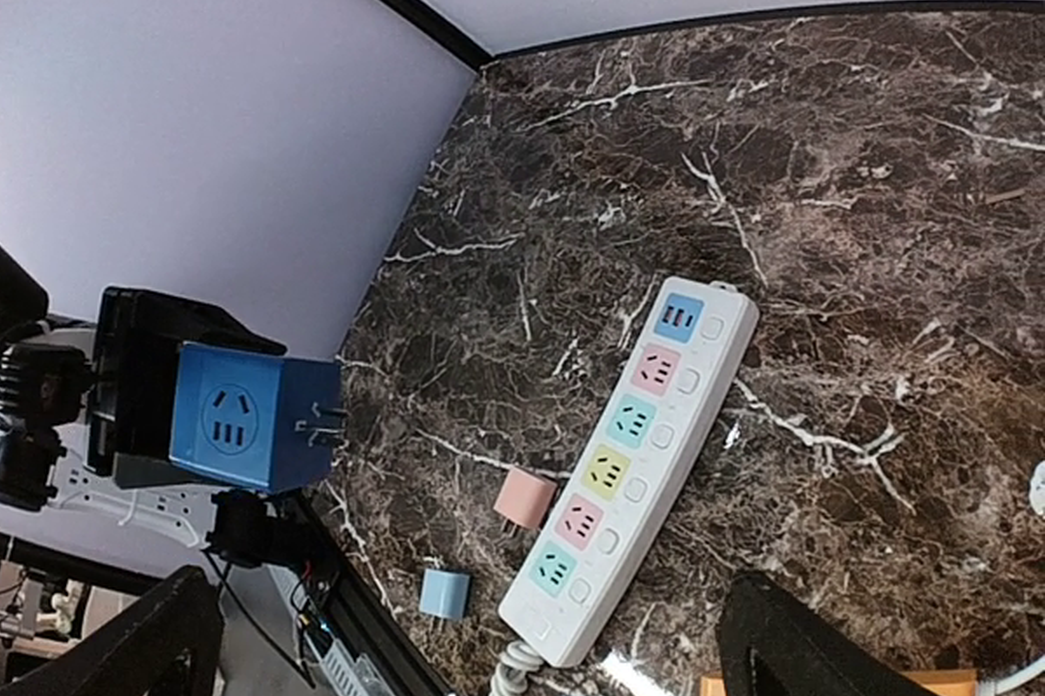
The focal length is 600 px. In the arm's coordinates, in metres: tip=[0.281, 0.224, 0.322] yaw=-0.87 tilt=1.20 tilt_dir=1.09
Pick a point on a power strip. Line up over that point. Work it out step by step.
Power strip: pixel (644, 447)
Where the gripper would land: (849, 603)
Error right in the image ≈ -0.115 m
Error up in the image ≈ 0.135 m
Image right, in the arm's axes = (cos(yaw), sin(yaw)) = (cos(-0.87), sin(-0.87)) = (0.645, -0.764)
Image up, in the arm's axes = (-sin(yaw), cos(yaw)) = (0.764, 0.645)
Move = error right · image right + error up · image up = -0.115 · (0.645, -0.764) + 0.135 · (0.764, 0.645) = (0.029, 0.175) m
Goal = tip + move = (0.281, 0.224) + (0.029, 0.175) = (0.310, 0.399) m
Length of the move = √(0.029² + 0.175²) = 0.177 m
Lined up before the move (within 0.02 m)? 0.177 ≥ 0.02, so no
